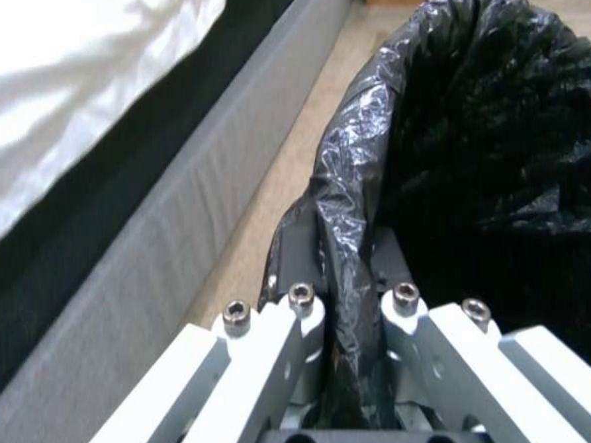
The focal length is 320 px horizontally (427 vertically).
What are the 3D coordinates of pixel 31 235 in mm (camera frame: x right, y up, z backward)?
(-233, -9, -288)

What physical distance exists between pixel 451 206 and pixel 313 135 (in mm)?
653

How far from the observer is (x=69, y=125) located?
0.885ft

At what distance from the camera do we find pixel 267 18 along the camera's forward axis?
0.697 m

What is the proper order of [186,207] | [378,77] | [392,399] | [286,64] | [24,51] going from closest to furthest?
[392,399]
[378,77]
[24,51]
[186,207]
[286,64]

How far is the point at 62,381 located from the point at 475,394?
40.1 cm

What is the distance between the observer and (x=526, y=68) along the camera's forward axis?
0.503ft

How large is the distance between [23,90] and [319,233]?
24.3 cm

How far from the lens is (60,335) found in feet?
1.083

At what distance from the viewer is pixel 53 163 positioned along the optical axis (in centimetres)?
26.7

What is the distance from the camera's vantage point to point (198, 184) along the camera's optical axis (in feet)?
1.631

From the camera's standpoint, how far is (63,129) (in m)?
0.266

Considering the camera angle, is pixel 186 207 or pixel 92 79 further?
pixel 186 207

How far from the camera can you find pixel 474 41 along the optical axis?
0.484 ft

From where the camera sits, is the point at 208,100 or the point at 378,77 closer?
the point at 378,77

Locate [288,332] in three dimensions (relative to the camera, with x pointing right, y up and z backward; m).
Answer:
(-0.002, -0.021, -0.082)

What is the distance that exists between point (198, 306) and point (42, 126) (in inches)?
14.18

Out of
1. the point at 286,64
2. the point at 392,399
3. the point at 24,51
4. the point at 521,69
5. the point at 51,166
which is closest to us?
the point at 392,399

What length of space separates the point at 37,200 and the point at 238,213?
37.2 cm

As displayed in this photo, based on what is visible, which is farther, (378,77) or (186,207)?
(186,207)

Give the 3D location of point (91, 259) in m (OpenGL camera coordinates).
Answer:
(-0.221, -0.031, -0.353)

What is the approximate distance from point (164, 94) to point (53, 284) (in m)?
0.207

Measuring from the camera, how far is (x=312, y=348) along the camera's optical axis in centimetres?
9.3
